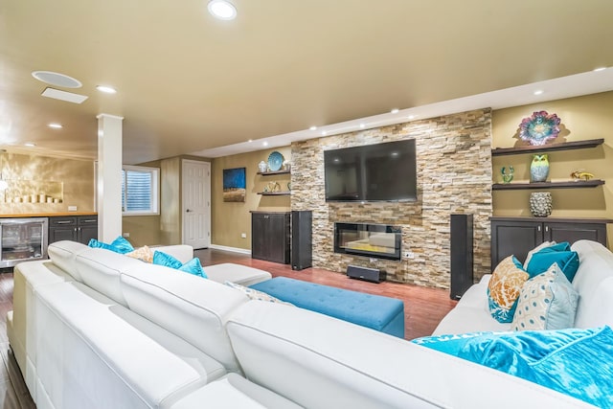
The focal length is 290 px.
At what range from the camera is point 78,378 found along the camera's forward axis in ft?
3.51

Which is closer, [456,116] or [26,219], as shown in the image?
[456,116]

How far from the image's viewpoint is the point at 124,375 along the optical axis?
0.79m

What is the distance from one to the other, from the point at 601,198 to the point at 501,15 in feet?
9.51

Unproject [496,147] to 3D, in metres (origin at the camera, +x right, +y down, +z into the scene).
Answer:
(2.45, -0.73, 3.72)

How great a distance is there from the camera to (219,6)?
5.04 ft

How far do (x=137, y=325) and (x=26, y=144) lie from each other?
6.04 metres

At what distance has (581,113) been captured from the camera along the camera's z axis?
329 centimetres

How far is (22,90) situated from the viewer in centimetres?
265

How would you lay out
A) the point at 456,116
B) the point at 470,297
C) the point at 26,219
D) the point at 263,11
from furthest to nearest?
1. the point at 26,219
2. the point at 456,116
3. the point at 470,297
4. the point at 263,11

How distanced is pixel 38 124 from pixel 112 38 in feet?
9.96

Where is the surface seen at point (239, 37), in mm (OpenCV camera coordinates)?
(-423, -1059, 1833)

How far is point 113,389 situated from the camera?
85cm

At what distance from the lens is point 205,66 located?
2.21 m

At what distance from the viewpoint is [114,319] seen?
1.08 m

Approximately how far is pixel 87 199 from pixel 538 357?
8.27m

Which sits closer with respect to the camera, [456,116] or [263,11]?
[263,11]

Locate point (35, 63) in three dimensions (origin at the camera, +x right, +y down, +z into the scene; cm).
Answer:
(-201, -105, 214)

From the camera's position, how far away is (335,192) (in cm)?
499

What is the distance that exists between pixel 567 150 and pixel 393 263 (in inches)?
100

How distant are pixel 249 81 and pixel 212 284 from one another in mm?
2016

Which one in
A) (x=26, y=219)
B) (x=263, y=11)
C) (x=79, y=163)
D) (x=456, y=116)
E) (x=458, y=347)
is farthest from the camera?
(x=79, y=163)

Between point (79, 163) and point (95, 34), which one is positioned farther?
point (79, 163)
